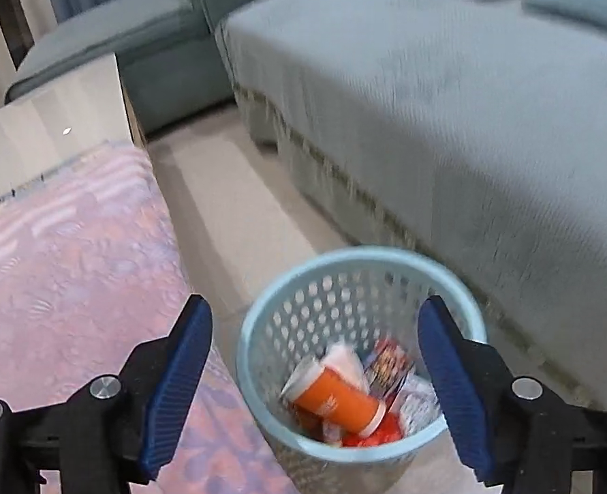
Would you say the surface at (360, 383) sits under 0.3 m away from the camera? Answer yes or no. no
Would you say the surface at (401, 261) sits under 1 m away from the camera? Answer yes or no. yes
Would you say the surface at (581, 243) sits under 0.8 m away from the camera? Answer yes or no. yes
Would you say the surface at (419, 77) sits under 0.2 m away from the camera? Answer yes or no. no
